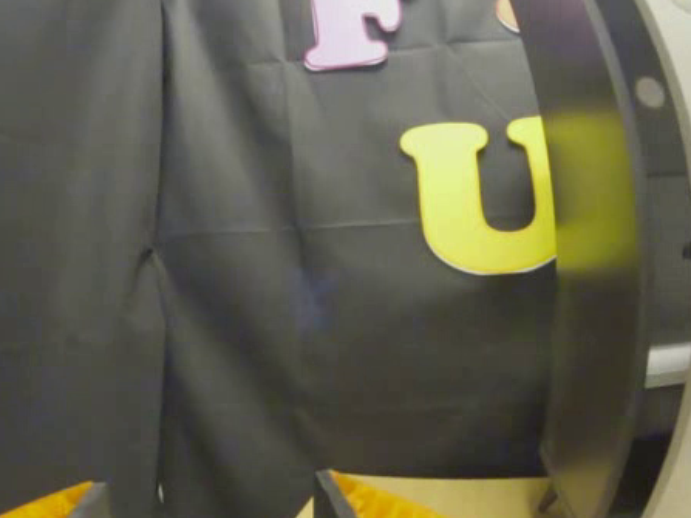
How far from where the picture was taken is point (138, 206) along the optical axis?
97.0 cm

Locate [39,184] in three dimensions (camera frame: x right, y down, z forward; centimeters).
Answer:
(-51.3, -14.4, 71.2)

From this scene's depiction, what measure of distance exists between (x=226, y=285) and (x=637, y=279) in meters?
0.803

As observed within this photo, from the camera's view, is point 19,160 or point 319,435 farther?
point 319,435

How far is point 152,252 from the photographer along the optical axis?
39.75 inches

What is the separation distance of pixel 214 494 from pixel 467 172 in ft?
3.304

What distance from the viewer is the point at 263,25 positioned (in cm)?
103.2

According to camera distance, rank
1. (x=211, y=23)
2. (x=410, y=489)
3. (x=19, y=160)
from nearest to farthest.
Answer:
(x=19, y=160) → (x=410, y=489) → (x=211, y=23)

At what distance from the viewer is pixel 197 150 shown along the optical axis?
3.331 ft

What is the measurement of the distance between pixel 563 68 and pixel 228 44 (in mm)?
794

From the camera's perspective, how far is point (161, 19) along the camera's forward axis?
1.057m

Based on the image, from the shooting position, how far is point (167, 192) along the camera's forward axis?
1019mm

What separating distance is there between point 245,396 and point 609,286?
2.631 feet

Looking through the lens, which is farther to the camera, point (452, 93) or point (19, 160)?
point (452, 93)

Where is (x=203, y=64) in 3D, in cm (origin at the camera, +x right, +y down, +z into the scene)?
(-31.1, -51.9, 103.4)

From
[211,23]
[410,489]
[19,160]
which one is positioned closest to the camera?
[19,160]

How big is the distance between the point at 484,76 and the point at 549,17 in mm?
431

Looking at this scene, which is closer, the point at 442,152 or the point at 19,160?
the point at 19,160

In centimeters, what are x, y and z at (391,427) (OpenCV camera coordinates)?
(11.4, 40.0, 99.5)

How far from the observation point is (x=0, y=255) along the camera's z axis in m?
0.632

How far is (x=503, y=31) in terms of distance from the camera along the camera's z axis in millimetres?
960

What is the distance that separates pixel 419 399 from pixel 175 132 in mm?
840

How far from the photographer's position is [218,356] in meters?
1.031
